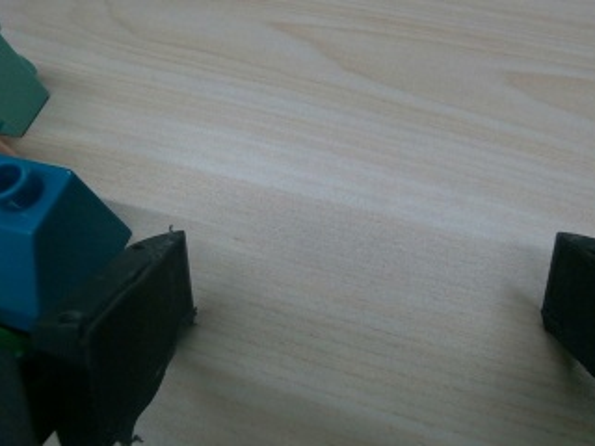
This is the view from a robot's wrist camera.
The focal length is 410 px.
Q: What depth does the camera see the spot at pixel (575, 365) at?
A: 9.0 cm
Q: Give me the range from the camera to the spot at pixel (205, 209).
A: 11.8 cm
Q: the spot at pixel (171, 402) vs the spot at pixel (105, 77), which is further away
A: the spot at pixel (105, 77)
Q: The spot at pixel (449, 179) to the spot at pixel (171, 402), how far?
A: 9.3 cm
